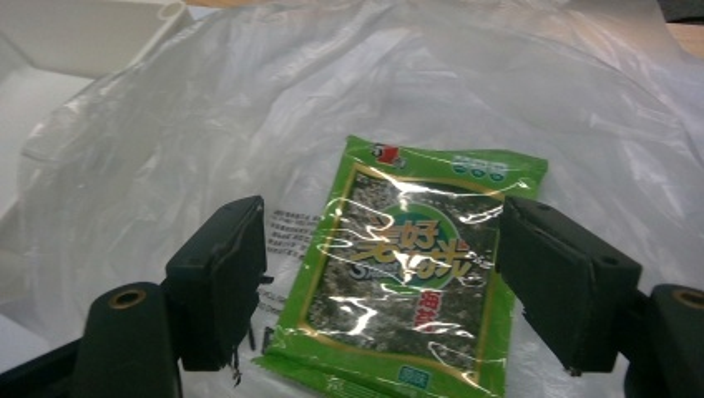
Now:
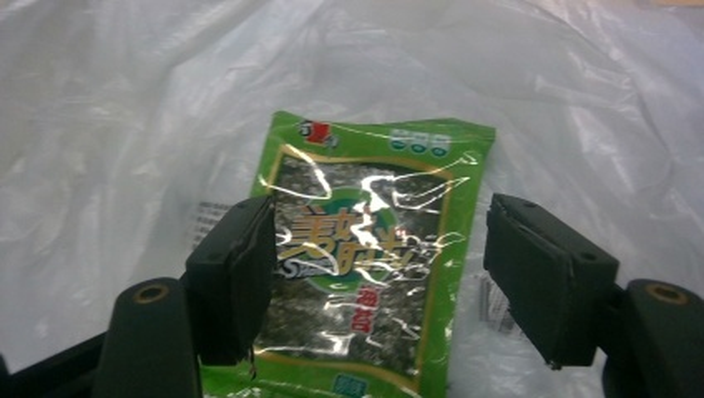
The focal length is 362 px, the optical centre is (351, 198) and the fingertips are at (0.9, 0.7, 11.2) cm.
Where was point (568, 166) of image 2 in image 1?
[618, 194]
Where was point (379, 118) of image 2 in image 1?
[438, 147]
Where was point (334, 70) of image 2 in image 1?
[398, 104]
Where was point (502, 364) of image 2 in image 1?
[554, 372]
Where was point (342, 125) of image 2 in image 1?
[410, 149]
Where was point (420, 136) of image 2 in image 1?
[480, 163]
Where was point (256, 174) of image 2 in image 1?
[329, 188]
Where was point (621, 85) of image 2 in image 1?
[670, 124]
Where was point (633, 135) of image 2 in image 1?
[682, 166]
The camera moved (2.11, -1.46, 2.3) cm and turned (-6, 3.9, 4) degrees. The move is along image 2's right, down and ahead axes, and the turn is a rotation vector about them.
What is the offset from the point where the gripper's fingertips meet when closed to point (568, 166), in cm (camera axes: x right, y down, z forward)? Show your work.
In image 1: (618, 194)
Lens distortion: small
With the camera's turn undone = (618, 194) rotated by (6, -3.9, -4) degrees = (582, 140)
Parallax in y = 140 - 166 = -26 px
Pixels from centre = 140 - 198 = -58 px
Depth = (focal length * move down - pixels from centre * move ahead) / parallax = (362 * (-1.46) - (-58) * 2.3) / (-26) = (-528.52 - (-133.4)) / (-26) = -395.12 / (-26) = 15.2 cm
Right of the camera = (x - centre x) * depth / focal length = (568 - 351) * 15.2 / 362 = 9.1 cm
Down from the camera = (y - centre y) * depth / focal length = (166 - 198) * 15.2 / 362 = -1.3 cm
From the fingertips = (right, down, depth) - fingertips = (9.1, -1.3, 15.2) - (0.9, 0.7, 11.2) = (8.2, -2.0, 4.0) cm
Between the fingers? no
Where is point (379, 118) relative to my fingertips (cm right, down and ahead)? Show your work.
In image 1: (438, 147)
Lens distortion: small
With the camera's turn undone = (438, 147) rotated by (6, -3.9, -4) degrees = (409, 103)
Parallax in x = 409 - 379 = 30 px
Pixels from centre = 409 - 351 = 58 px
Depth = (focal length * move right - pixels from centre * move ahead) / parallax = (362 * 2.11 - 58 * 2.3) / 30 = (763.82 - 133.4) / 30 = 630.42 / 30 = 21.0 cm
Right of the camera = (x - centre x) * depth / focal length = (379 - 351) * 21.0 / 362 = 1.6 cm
Down from the camera = (y - centre y) * depth / focal length = (118 - 198) * 21.0 / 362 = -4.6 cm
From the fingertips = (right, down, depth) - fingertips = (1.6, -4.6, 21.0) - (0.9, 0.7, 11.2) = (0.7, -5.3, 9.8) cm
Between the fingers? no
